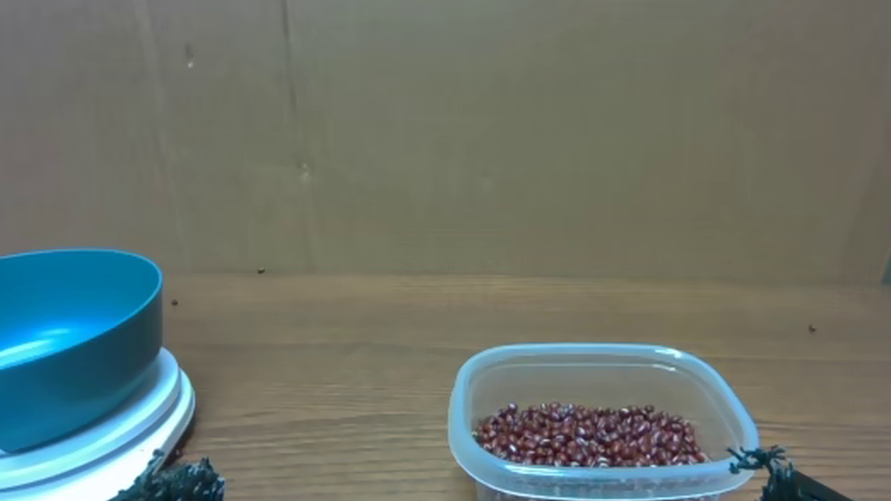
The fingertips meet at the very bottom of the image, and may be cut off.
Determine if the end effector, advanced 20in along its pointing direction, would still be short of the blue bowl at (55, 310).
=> Nope.
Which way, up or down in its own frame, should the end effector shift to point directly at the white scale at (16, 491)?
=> For pointing at the white scale at (16, 491), the required vertical shift in the gripper's own frame is down.
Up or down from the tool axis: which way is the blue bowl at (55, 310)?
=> In the gripper's frame, the vertical direction toward the blue bowl at (55, 310) is down.
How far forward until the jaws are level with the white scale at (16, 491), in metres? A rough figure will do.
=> Close to 0.15m.
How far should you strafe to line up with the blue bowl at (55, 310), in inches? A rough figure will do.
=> 12in left to line up with the blue bowl at (55, 310).
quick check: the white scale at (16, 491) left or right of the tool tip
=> It's left for the white scale at (16, 491).
